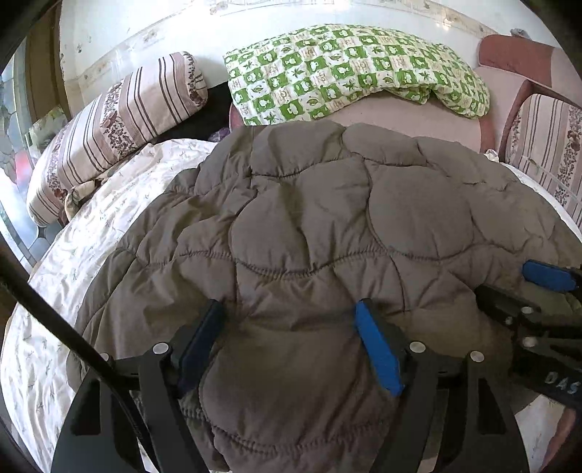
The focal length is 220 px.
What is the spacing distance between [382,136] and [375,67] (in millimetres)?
299

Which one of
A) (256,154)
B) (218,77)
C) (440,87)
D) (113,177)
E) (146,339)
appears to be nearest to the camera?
(146,339)

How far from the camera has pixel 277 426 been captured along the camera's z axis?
2.75 inches

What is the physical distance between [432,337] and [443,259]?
47mm

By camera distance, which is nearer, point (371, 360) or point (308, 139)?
point (371, 360)

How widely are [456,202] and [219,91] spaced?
0.673 metres

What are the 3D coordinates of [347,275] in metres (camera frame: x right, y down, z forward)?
(0.032, 0.017, 0.118)

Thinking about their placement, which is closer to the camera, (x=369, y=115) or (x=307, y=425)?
(x=307, y=425)

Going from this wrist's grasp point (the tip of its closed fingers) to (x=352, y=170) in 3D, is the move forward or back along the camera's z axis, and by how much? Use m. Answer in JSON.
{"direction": "forward", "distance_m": 0.038}

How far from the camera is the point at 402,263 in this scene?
0.111 metres

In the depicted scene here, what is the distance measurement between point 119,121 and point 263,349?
0.653 metres

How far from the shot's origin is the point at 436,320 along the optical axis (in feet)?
0.294

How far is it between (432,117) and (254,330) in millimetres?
635

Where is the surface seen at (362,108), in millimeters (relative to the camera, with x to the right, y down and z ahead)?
(175, -319, 445)

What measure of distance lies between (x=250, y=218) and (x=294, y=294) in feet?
0.204

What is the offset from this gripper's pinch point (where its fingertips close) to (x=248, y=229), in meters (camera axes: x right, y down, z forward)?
(-0.026, -0.043, 0.011)

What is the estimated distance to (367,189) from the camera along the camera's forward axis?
0.152 meters

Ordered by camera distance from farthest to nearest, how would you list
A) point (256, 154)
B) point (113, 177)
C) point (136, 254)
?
point (113, 177)
point (256, 154)
point (136, 254)

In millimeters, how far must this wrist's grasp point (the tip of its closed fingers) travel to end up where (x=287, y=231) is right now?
42

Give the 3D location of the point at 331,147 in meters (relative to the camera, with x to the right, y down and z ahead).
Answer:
(0.039, -0.089, 0.193)

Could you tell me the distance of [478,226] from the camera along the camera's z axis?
121 mm

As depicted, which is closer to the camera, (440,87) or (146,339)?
(146,339)

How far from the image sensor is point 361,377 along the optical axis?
0.083m

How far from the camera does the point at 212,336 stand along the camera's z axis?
0.092 m

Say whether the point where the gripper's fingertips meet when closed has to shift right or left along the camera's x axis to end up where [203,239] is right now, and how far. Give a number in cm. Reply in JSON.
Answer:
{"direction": "left", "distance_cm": 5.8}

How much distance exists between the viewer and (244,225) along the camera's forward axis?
0.475ft

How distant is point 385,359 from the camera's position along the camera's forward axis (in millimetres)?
71
